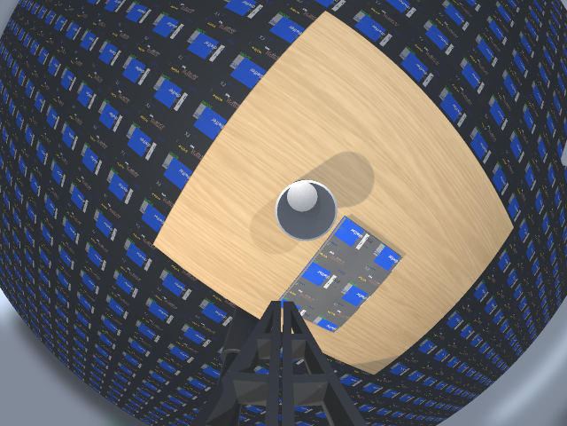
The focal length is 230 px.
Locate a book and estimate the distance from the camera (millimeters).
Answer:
(341, 276), 458 millimeters

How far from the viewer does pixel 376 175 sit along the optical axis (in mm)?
419

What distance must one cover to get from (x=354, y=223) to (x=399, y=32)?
128.5cm

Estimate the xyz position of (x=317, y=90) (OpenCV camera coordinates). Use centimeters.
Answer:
(6.2, -22.3, 38.1)

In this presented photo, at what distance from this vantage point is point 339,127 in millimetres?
398

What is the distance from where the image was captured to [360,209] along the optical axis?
43.8cm

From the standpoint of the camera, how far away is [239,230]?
455mm

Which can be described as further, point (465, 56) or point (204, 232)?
point (465, 56)

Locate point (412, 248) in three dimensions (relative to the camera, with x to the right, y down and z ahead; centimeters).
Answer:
(28.5, 7.9, 45.8)

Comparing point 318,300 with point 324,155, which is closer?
point 324,155

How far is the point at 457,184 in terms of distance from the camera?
0.417 meters

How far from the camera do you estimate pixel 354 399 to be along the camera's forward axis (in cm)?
173.8

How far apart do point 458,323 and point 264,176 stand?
2140mm

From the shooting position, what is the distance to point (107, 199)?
1.249 metres

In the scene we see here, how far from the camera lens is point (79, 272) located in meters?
1.429

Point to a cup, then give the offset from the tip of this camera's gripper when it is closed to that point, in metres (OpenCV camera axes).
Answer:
(306,210), offset (0.043, -0.048, 0.334)

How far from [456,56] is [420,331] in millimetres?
1561

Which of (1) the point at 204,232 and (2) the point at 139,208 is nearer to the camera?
(1) the point at 204,232

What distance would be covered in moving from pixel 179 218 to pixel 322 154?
31.3 cm
